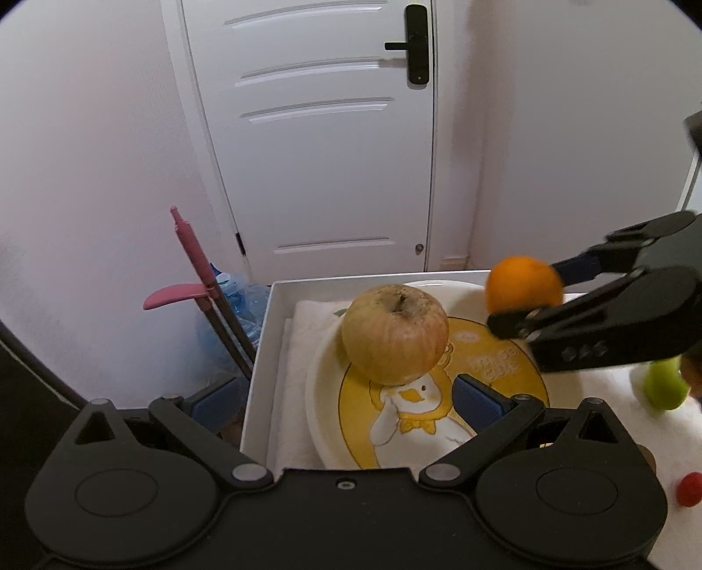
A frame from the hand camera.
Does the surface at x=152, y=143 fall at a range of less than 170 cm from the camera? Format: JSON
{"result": true}
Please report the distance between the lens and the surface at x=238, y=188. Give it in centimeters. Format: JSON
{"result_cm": 110.7}
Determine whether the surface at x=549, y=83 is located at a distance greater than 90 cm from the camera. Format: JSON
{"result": false}
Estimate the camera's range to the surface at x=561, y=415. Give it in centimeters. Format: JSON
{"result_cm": 8.0}
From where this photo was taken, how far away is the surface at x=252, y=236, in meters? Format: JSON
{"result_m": 1.267}
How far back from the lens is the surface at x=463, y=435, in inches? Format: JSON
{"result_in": 8.1}
